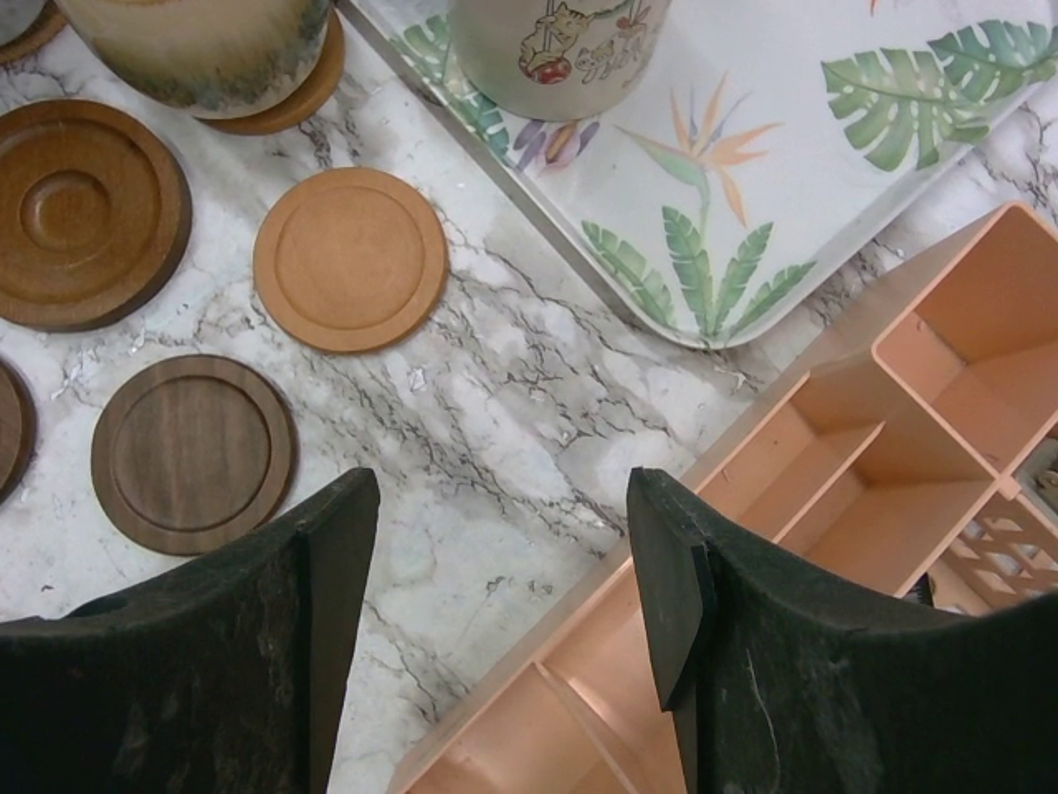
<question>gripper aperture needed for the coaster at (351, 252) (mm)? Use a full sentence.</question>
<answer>The true width of the coaster at (351, 252) is 89 millimeters.</answer>
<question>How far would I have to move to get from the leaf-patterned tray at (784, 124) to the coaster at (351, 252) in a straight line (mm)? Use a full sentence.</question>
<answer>Between the leaf-patterned tray at (784, 124) and the coaster at (351, 252), the distance is 222 millimeters.</answer>
